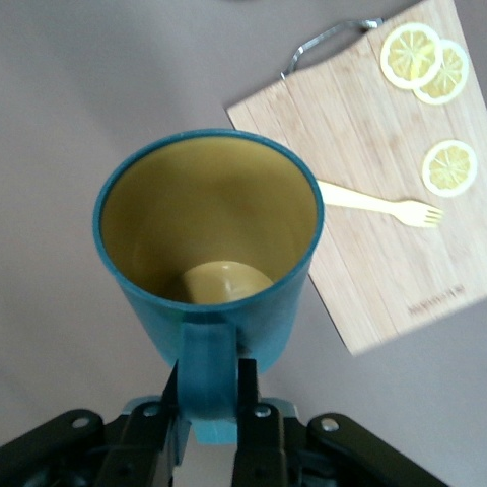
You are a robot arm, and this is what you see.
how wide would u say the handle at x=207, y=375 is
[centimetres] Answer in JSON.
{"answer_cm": 1.8}
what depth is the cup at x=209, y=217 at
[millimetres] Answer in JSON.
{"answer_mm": 196}
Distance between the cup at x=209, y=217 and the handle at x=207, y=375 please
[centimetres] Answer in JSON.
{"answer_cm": 9.5}
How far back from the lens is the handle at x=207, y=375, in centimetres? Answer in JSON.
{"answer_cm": 11.8}
